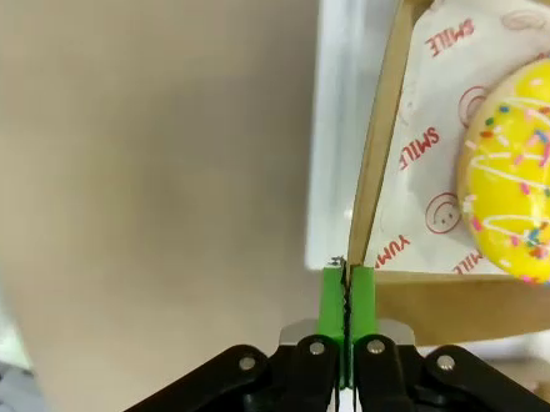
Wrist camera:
Q: Which is at a greater distance from the camera, the point at [525, 190] or the point at [485, 358]?
[a] the point at [485, 358]
[b] the point at [525, 190]
A: a
Q: Which is at a greater distance from the camera, the point at [389, 210] or the point at [354, 175]?
[a] the point at [389, 210]
[b] the point at [354, 175]
A: b
Q: Which is at a greater distance from the camera, the point at [259, 252] or the point at [471, 187]?
[a] the point at [259, 252]
[b] the point at [471, 187]
A: a
